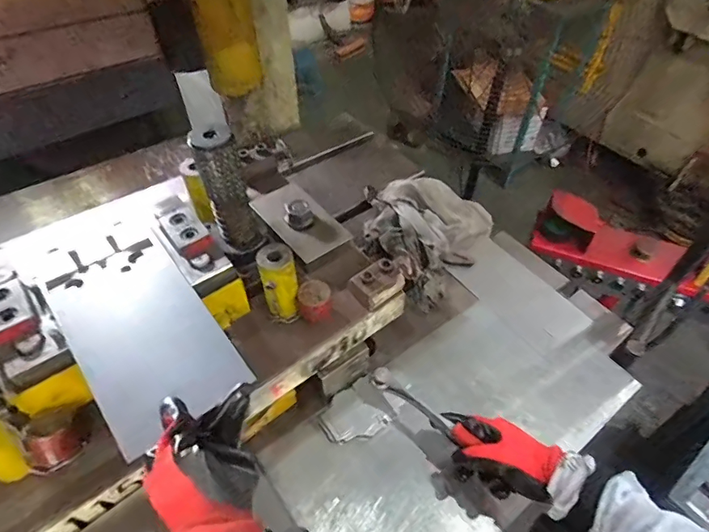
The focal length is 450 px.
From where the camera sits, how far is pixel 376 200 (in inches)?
36.20

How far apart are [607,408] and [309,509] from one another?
1.446 feet

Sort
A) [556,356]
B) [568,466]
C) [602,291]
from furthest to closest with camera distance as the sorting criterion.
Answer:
1. [602,291]
2. [556,356]
3. [568,466]

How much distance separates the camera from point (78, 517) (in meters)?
0.458

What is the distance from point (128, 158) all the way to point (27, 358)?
101.3 cm

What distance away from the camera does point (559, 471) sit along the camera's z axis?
450 mm

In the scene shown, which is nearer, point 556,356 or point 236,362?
point 236,362

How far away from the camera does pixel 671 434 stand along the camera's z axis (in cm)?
136.0

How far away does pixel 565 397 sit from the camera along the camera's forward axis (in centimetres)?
65.4

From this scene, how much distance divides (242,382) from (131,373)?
0.335 feet

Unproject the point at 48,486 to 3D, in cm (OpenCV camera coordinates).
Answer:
(-28.4, 20.6, 45.3)

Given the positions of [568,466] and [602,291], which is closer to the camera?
[568,466]

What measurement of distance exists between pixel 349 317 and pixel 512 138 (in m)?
2.100

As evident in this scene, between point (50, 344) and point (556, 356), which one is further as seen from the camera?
point (556, 356)

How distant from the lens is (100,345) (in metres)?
0.462

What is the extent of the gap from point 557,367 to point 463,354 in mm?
151

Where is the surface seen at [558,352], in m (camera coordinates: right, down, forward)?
(0.328, 0.138, 0.702)

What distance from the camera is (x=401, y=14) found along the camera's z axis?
2281 millimetres

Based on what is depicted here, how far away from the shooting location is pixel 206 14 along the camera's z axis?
1.015 feet

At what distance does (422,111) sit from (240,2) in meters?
2.280

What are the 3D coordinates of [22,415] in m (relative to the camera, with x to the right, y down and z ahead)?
(-0.318, 0.144, 0.470)

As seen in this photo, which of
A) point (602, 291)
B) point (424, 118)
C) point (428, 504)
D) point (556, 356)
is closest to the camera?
point (428, 504)

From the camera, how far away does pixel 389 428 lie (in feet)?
1.989
